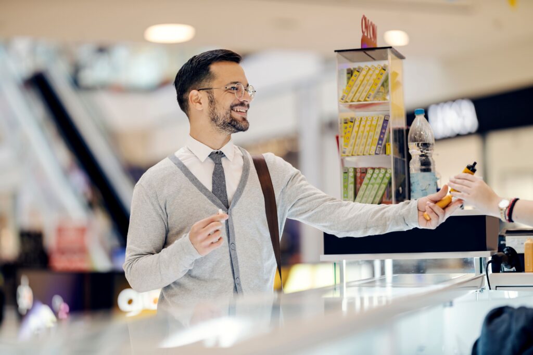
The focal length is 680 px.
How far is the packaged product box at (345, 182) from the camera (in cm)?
295.3
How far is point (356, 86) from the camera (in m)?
2.994
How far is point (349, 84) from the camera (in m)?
3.010
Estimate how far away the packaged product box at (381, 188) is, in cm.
289.5
